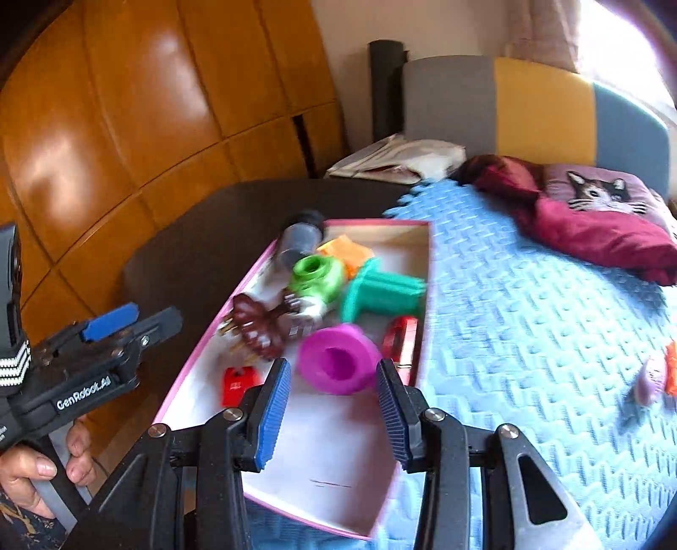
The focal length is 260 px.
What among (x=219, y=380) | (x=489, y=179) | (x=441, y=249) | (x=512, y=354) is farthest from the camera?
(x=489, y=179)

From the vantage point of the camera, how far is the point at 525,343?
0.17m

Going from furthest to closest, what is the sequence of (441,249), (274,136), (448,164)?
1. (274,136)
2. (448,164)
3. (441,249)

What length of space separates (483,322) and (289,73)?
1.28 metres

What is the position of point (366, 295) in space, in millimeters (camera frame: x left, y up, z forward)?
(-27, 0, 210)

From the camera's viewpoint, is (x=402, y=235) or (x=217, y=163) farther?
(x=217, y=163)

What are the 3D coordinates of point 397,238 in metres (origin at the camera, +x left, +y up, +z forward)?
(-0.075, 0.066, 0.291)

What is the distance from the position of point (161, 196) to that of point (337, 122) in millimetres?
987

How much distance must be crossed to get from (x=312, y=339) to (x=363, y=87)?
1.40 metres

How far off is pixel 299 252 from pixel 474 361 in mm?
196

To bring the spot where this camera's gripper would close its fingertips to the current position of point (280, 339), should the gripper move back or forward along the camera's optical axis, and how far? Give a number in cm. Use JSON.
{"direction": "forward", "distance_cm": 7.4}

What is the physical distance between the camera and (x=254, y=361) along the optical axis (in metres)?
0.21

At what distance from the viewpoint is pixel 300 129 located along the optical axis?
103.8 centimetres

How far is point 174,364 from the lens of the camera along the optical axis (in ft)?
0.84

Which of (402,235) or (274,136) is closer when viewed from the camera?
(402,235)

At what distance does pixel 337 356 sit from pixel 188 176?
89.2cm

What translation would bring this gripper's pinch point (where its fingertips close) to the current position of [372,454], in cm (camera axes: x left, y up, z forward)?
(-2.5, -6.8, 1.7)

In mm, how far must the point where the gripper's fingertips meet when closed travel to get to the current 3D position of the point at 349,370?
50

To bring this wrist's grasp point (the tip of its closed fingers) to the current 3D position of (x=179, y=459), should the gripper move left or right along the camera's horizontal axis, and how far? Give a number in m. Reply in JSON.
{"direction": "left", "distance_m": 0.047}

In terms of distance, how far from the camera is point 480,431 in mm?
71

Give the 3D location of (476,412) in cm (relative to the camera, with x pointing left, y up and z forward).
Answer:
(-10.1, -8.2, 14.9)

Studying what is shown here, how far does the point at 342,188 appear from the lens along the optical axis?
498 mm

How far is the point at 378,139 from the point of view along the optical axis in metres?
0.99

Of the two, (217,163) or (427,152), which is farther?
(217,163)

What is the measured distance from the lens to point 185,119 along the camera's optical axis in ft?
2.10

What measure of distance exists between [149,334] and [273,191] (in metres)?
0.56

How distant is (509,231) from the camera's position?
277mm
